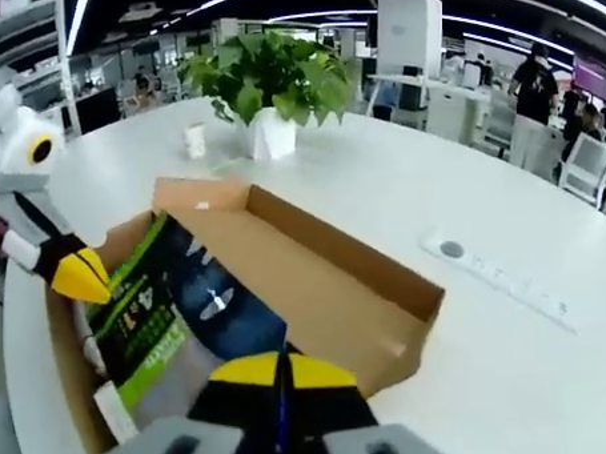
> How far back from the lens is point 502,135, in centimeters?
219.4 centimeters.
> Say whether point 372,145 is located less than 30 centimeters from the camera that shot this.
No
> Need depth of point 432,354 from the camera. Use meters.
About 0.243 meters from the camera.
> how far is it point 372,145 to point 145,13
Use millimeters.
Just about 6341 millimeters.
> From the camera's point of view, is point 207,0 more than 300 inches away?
No
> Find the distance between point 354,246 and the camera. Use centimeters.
About 30.5 centimeters.
